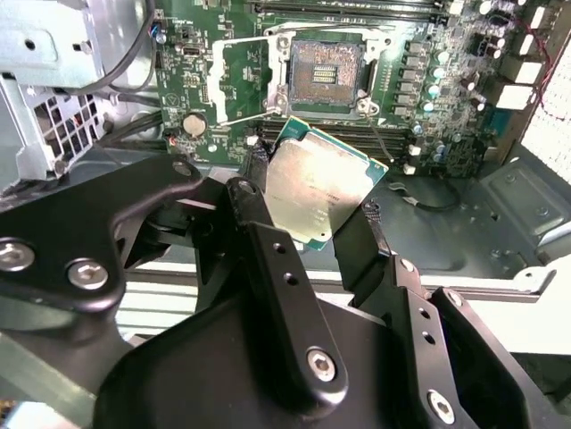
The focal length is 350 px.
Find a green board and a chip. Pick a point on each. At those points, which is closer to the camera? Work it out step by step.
Green board: pixel (428, 99), depth ~ 30.6 cm
Chip: pixel (326, 179), depth ~ 14.2 cm
Depths: 14.2 < 30.6
Closer: chip
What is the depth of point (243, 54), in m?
0.289
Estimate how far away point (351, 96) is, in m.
0.303
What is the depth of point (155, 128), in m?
0.346
